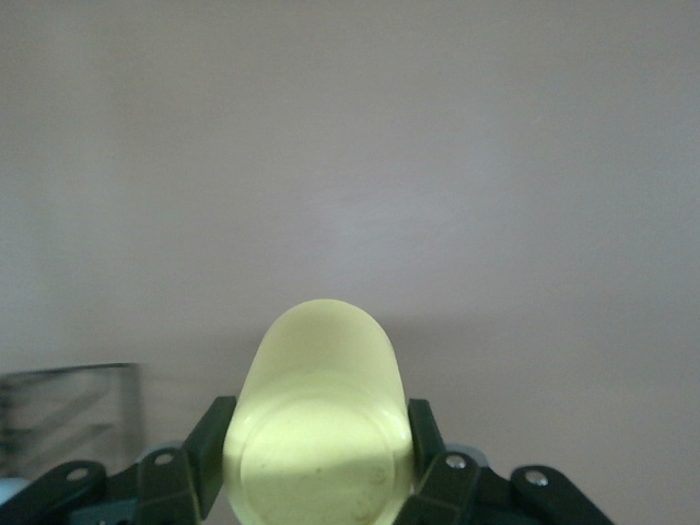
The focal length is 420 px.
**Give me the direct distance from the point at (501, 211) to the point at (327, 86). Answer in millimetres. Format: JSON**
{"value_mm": 201}

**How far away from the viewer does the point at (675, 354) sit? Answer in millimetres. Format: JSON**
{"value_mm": 382}

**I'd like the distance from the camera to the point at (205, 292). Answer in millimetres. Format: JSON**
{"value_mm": 400}

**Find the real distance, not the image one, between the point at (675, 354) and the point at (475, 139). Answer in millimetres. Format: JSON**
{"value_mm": 268}

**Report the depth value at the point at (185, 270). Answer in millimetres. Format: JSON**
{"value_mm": 401}

